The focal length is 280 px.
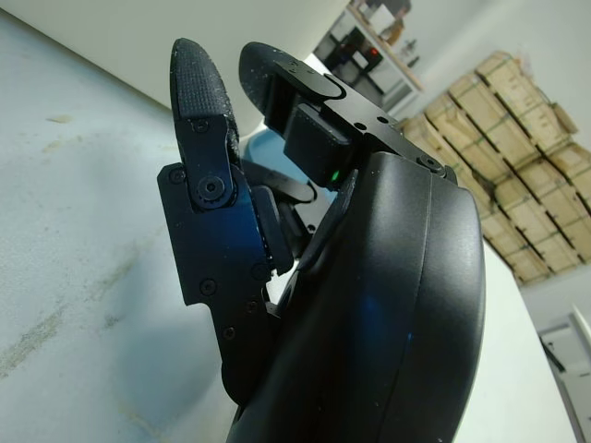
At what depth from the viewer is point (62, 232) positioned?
0.315ft

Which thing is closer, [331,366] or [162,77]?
[331,366]

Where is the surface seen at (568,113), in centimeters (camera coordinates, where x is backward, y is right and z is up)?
(-254.2, 267.9, 98.5)

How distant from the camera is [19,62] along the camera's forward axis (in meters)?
0.122

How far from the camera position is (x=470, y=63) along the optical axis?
289.7 cm

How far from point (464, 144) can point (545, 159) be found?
2.517 feet

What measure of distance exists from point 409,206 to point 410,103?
3.788 metres

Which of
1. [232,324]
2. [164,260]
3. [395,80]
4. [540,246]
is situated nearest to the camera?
[232,324]

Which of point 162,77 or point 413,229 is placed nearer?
point 413,229

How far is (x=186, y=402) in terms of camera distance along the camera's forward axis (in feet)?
0.308

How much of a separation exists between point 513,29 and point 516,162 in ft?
4.407

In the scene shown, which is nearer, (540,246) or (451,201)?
(451,201)

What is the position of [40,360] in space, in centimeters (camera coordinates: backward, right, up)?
(-7.5, -6.8, -4.0)

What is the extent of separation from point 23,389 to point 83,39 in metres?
0.157

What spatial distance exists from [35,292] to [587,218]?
3748 mm

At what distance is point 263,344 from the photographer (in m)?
0.071

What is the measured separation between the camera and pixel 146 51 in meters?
0.146

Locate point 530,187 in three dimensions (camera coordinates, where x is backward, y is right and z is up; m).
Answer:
(-2.591, 2.315, 0.275)

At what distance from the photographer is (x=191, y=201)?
0.240 ft

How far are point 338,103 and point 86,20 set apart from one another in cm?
13.6

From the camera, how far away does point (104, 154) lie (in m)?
0.125

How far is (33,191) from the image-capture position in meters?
0.097

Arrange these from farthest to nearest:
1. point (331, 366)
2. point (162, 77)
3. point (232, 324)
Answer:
point (162, 77) > point (232, 324) > point (331, 366)
